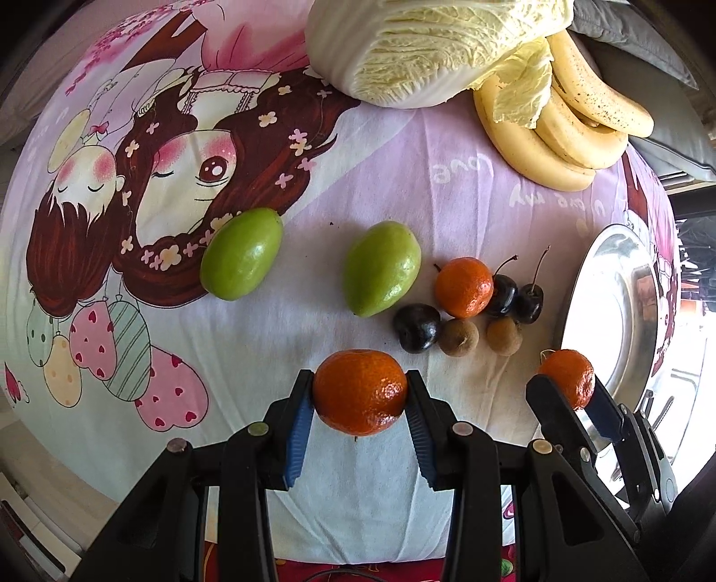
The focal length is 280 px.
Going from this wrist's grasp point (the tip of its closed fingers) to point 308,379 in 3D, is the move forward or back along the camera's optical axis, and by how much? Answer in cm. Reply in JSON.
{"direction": "back", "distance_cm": 2.4}

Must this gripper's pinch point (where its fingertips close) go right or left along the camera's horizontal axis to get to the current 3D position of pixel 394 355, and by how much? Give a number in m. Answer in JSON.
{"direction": "right", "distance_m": 0.020}

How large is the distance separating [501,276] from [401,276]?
0.069m

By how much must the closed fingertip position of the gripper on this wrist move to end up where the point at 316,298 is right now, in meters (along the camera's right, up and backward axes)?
(-0.019, 0.039, 0.000)

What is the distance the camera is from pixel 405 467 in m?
0.141

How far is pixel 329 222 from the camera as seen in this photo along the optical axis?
13.1 centimetres

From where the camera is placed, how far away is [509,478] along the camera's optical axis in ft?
0.198

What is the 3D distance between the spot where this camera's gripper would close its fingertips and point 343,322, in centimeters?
2.8

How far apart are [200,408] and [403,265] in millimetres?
126

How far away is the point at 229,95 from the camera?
0.385 ft

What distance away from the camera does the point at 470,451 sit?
63 millimetres

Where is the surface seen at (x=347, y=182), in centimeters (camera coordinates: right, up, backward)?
(-0.5, 6.4, -13.1)

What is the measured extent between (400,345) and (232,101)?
0.570 feet

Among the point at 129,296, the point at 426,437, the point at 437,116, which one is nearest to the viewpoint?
the point at 426,437

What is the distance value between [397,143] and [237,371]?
14.9 cm

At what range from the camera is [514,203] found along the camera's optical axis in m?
0.149

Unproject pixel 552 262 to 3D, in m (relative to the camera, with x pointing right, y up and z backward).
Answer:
(0.136, 0.031, -0.154)

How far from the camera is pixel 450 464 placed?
2.52 inches

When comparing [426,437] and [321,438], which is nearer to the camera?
[426,437]

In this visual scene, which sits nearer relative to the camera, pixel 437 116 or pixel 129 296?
pixel 129 296

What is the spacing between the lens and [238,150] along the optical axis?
0.121 meters

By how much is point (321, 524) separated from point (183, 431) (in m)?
0.103

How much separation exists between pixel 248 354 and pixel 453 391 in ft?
0.367

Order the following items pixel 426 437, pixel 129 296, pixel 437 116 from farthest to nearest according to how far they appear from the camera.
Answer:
pixel 437 116 → pixel 129 296 → pixel 426 437

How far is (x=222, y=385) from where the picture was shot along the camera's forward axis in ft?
0.405

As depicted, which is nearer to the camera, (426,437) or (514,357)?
(426,437)

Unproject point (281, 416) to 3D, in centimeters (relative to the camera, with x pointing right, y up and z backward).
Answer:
(-2.5, -3.7, -8.5)
